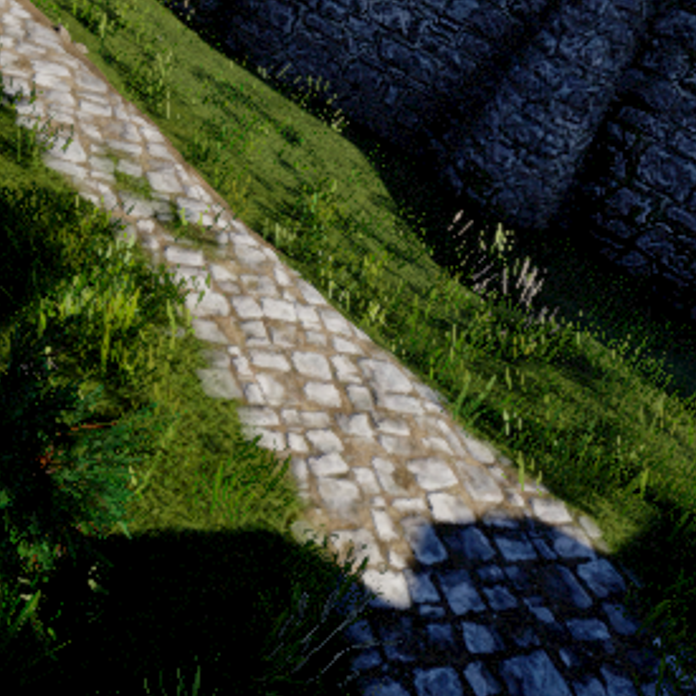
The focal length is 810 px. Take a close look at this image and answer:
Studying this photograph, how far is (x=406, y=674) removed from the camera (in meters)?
5.43

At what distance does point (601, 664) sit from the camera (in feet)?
20.3

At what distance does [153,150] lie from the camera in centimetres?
855

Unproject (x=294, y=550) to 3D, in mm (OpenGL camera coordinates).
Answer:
(-365, -1294, -5556)

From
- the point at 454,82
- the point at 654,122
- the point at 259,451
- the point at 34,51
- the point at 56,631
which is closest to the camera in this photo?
the point at 56,631

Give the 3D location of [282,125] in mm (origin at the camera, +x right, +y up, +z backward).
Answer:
(-1105, 3716, -13028)

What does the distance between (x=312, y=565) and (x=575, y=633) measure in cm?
205

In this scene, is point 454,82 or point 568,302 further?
point 454,82

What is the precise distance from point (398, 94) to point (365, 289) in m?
8.33

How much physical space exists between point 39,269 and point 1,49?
380 centimetres

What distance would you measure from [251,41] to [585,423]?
1248 cm

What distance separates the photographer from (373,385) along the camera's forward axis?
24.1 feet

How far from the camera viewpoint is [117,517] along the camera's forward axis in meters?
4.41

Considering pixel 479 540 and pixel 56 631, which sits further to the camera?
pixel 479 540

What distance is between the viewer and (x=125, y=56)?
1199 centimetres

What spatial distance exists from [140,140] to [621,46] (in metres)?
9.64

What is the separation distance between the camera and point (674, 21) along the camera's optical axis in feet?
46.6

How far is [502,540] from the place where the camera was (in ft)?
21.9

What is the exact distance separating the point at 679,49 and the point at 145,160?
10.7 meters

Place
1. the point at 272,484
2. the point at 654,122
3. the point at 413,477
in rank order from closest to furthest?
the point at 272,484 < the point at 413,477 < the point at 654,122

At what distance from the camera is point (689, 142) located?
15.1 m

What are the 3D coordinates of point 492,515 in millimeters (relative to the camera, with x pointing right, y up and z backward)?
(1135, -1293, -6837)

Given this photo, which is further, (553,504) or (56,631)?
(553,504)
